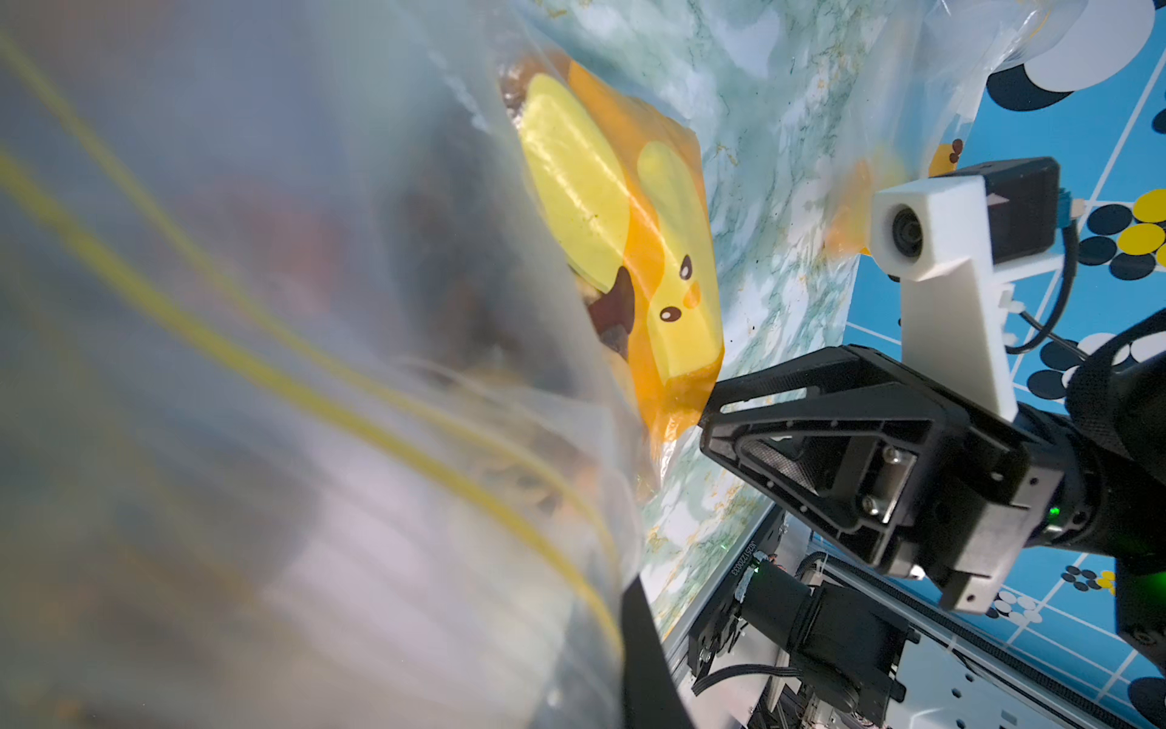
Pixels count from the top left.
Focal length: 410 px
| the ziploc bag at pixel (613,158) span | 12 centimeters |
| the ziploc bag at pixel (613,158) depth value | 11 centimeters |
